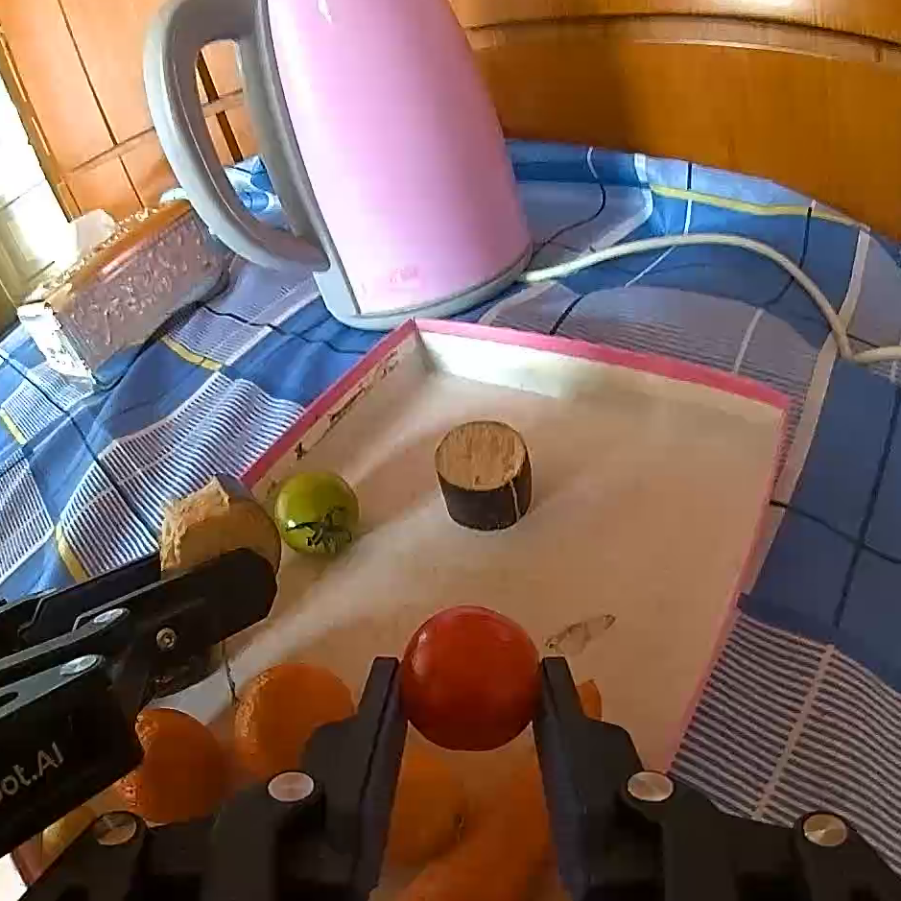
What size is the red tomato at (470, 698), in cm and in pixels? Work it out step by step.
Real size ≈ 2.8 cm
Endpoints: (470, 605), (470, 749)
Size in the image = 749 - 605 = 144 px
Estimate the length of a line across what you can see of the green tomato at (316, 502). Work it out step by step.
Real size ≈ 3.1 cm
Endpoints: (316, 471), (316, 554)
Size in the image = 554 - 471 = 83 px
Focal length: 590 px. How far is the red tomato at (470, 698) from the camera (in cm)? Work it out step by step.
Distance from the camera = focal length * real size / size in the image = 590 * 2.8 / 144 = 11.5 cm
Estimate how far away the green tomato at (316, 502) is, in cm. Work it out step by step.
Distance from the camera = focal length * real size / size in the image = 590 * 3.1 / 83 = 22.0 cm
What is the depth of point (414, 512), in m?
0.236
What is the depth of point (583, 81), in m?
0.354
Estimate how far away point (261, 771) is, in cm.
14.7
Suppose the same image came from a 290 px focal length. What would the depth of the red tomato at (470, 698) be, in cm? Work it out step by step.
Distance from the camera = focal length * real size / size in the image = 290 * 2.8 / 144 = 5.6 cm
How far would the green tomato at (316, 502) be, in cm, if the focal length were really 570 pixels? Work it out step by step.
Distance from the camera = focal length * real size / size in the image = 570 * 3.1 / 83 = 21.3 cm
